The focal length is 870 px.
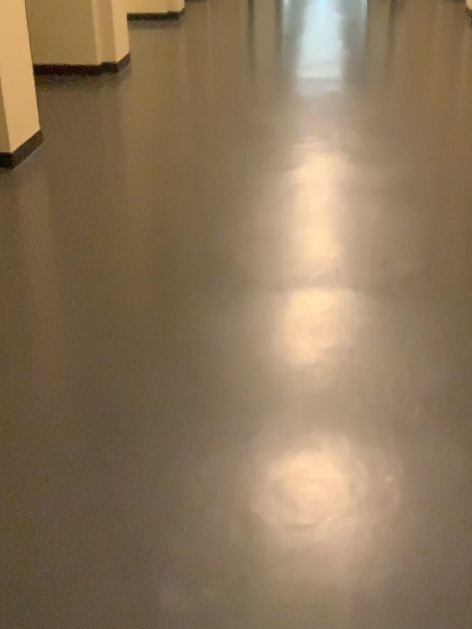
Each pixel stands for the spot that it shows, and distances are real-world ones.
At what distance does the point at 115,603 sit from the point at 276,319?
1376mm

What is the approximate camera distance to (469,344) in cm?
289

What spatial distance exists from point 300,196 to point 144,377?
1792mm

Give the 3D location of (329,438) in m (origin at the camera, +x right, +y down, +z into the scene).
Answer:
(0.26, 0.35, 2.45)

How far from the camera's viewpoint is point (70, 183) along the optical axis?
452cm

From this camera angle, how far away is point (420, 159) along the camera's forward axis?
4.75 metres

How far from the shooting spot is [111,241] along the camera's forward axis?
3801mm

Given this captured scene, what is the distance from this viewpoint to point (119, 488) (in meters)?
2.27

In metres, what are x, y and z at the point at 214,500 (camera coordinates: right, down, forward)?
(-0.05, 0.46, 2.22)

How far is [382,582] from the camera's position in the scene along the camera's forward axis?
1948 millimetres

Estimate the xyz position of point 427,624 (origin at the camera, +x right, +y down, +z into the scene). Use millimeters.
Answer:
(400, 640, 1844)

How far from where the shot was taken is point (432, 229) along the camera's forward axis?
3831 millimetres

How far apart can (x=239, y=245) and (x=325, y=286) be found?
1.79ft

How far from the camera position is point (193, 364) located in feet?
9.27

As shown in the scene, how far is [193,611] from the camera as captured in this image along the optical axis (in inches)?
74.7
